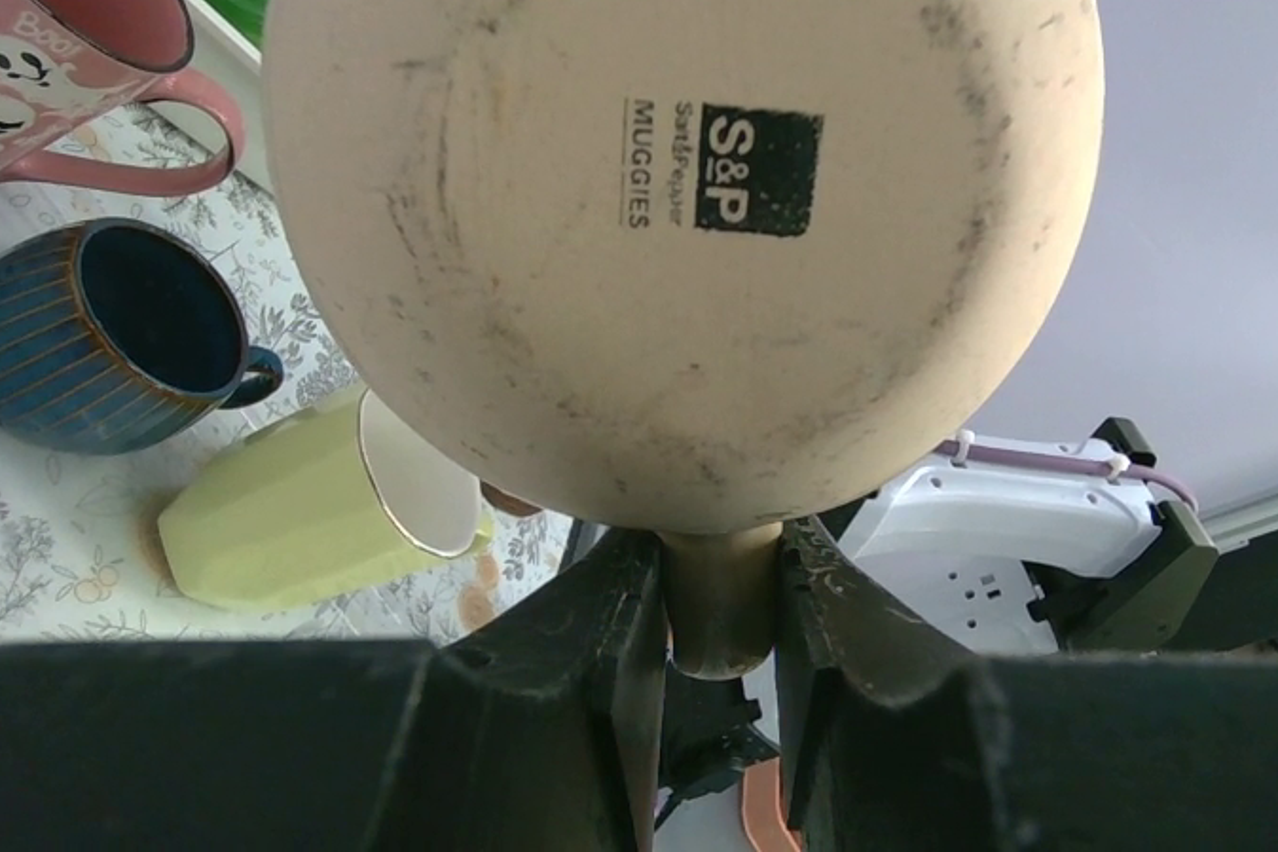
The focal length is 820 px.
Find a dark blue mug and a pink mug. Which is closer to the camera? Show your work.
Dark blue mug: pixel (103, 350), depth ≈ 27.7 cm
Pink mug: pixel (59, 40), depth ≈ 24.2 cm
Comparison: 24.2 < 27.7
Answer: pink mug
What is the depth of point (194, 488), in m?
0.332
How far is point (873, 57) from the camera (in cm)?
8.0
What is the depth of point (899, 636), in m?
0.082
